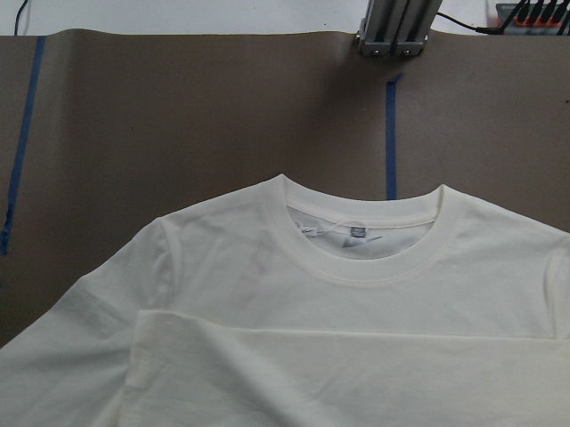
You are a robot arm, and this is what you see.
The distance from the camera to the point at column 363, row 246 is 40.6cm.
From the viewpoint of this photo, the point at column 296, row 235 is 41.2cm away.
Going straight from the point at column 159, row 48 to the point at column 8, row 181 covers 21.9cm.
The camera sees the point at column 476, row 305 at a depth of 39.0cm.
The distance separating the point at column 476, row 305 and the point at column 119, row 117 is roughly 41.5cm.
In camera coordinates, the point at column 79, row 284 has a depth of 40.9cm.
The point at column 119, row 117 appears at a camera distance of 45.0cm.
